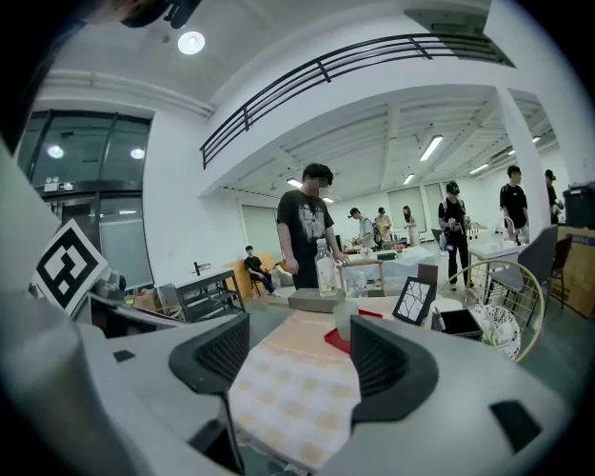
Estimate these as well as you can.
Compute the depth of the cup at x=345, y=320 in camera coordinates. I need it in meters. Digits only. 0.364
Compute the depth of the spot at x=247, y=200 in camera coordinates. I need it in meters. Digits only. 3.948
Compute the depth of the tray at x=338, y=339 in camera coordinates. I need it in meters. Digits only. 0.371
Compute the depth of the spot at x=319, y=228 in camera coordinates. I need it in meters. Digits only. 1.098
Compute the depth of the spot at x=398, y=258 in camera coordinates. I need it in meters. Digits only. 1.652
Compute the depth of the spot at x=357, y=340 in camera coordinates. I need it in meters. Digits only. 0.071
